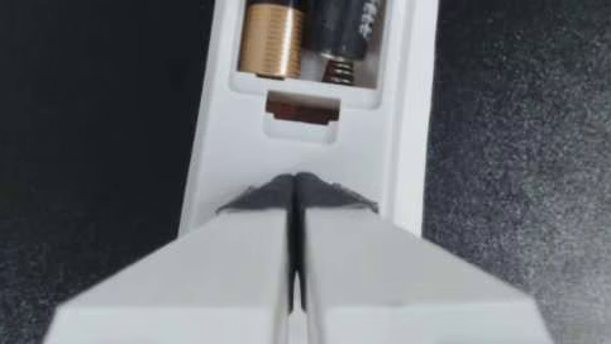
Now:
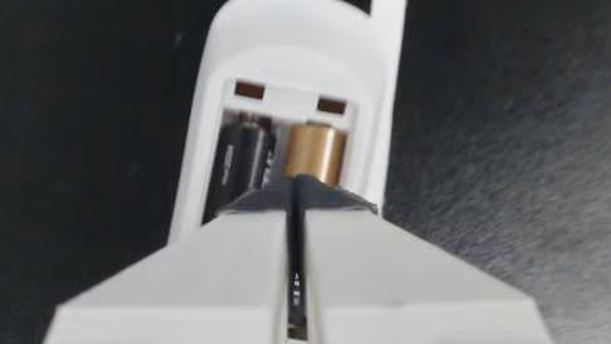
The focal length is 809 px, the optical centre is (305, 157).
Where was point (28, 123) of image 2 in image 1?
out of view
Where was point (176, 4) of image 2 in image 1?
out of view
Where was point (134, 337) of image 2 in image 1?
on the gripper
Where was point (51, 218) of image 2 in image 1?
[88, 1]
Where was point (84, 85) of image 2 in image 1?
out of view
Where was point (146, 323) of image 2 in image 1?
on the gripper
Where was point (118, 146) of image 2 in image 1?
out of view
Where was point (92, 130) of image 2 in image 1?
out of view
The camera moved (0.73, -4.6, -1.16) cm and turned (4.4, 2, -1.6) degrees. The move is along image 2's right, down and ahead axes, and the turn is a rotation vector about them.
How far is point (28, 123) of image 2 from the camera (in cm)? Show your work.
In image 1: out of view, so can't triangulate
Estimated depth ≈ 23.9 cm
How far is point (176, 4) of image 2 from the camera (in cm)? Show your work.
In image 1: out of view, so can't triangulate
Estimated depth ≈ 23.9 cm
